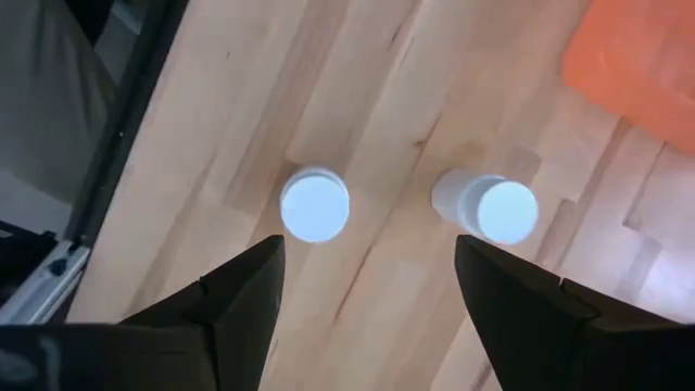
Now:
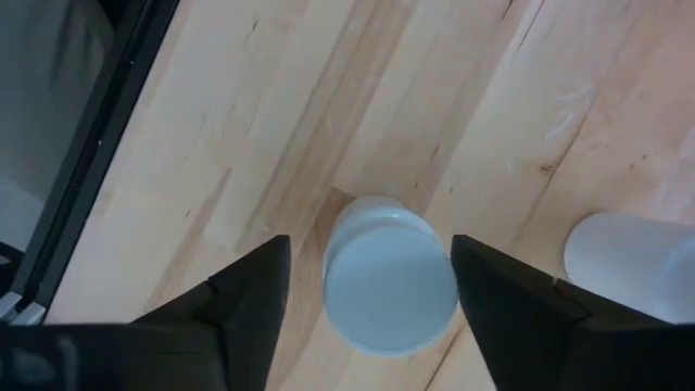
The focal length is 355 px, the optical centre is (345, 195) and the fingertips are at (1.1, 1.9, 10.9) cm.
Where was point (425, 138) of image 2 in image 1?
[343, 125]
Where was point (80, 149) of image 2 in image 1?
[110, 137]
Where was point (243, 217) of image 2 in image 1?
[226, 182]
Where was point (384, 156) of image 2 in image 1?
[318, 138]
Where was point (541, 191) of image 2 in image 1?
[417, 158]
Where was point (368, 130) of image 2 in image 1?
[307, 121]
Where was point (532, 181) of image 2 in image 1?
[411, 152]
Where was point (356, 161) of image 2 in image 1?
[300, 141]
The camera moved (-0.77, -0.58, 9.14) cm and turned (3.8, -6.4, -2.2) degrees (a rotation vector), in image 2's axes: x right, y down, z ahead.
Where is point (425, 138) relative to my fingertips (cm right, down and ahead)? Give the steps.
In image 1: (343, 125)
Lens distortion: small
Corrected for the turn = (343, 125) rotated by (-3.8, 6.4, 2.2) degrees = (385, 150)
Disparity in x = 385 − 425 = -40 px
Pixels from centre = 385 − 345 = 40 px
Depth = (focal length × move right − pixels from centre × move ahead) / disparity = (355 × (-0.77) − 40 × 9.14) / (-40) = (-273.35 − 365.6) / (-40) = -638.95 / (-40) = 16.0 cm
Right of the camera = (x − centre x) × depth / focal length = (425 − 345) × 16.0 / 355 = 3.6 cm
Down from the camera = (y − centre y) × depth / focal length = (138 − 195) × 16.0 / 355 = -2.6 cm
Offset = (right, down, depth) − fingertips = (3.6, -2.6, 16.0) − (1.1, 1.9, 10.9) = (2.5, -4.5, 5.1) cm
Between the fingers? no
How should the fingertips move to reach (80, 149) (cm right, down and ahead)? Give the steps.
In image 1: (110, 137)
Lens distortion: small
Corrected for the turn = (110, 137) rotated by (-3.8, 6.4, 2.2) degrees = (167, 156)
Disparity in x = 167 − 80 = 87 px
Pixels from centre = 167 − 345 = -178 px
Depth = (focal length × move right − pixels from centre × move ahead) / disparity = (355 × (-0.77) − (-178) × 9.14) / 87 = (-273.35 − (-1626.92)) / 87 = 1353.57 / 87 = 15.6 cm
Right of the camera ≈ -11.8 cm
Down from the camera ≈ -2.1 cm
Offset = (right, down, depth) − fingertips = (-11.8, -2.1, 15.6) − (1.1, 1.9, 10.9) = (-12.9, -4.0, 4.7) cm
Between the fingers? no
